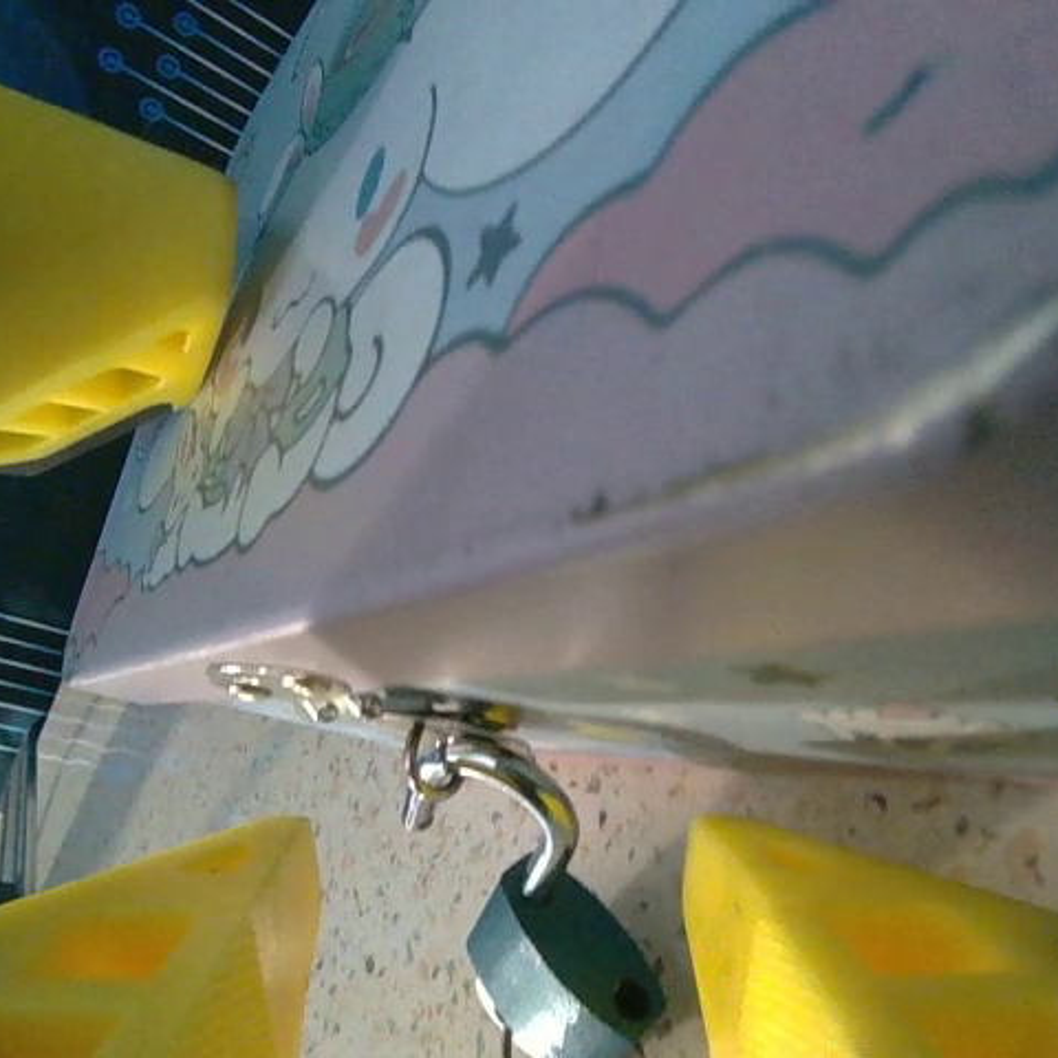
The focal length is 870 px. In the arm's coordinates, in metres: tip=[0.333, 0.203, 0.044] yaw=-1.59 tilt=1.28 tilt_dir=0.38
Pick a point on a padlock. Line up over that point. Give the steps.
Padlock: pixel (563, 959)
Spot straight below the gripper: (731, 906)
Offset right in the image ≈ -0.011 m
Offset up in the image ≈ -0.007 m
Image right, in the arm's axes = (cos(yaw), sin(yaw)) = (cos(-1.59), sin(-1.59)) = (-0.019, -1.000)
Image up, in the arm's axes = (-sin(yaw), cos(yaw)) = (1.000, -0.019)
Move = offset right × image right + offset up × image up = -0.011 × (-0.019, -1.000) + (-0.007) × (1.000, -0.019) = (-0.007, 0.011) m
Goal = tip + move = (0.333, 0.203) + (-0.007, 0.011) = (0.326, 0.214) m
Length of the move = √((-0.007)² + 0.011²) = 0.013 m
Lined up before moving (within 0.02 m)? 0.013 < 0.02, so yes
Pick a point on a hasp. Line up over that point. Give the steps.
Hasp: pixel (298, 693)
Spot straight below the gripper: (731, 906)
Offset right in the image ≈ -0.002 m
Offset up in the image ≈ 0.013 m
Image right, in the arm's axes = (cos(yaw), sin(yaw)) = (cos(-1.59), sin(-1.59)) = (-0.019, -1.000)
Image up, in the arm's axes = (-sin(yaw), cos(yaw)) = (1.000, -0.019)
Move = offset right × image right + offset up × image up = -0.002 × (-0.019, -1.000) + 0.013 × (1.000, -0.019) = (0.013, 0.002) m
Goal = tip + move = (0.333, 0.203) + (0.013, 0.002) = (0.346, 0.205) m
Length of the move = √(0.013² + 0.002²) = 0.013 m
Lined up before moving (within 0.02 m)? 0.013 < 0.02, so yes
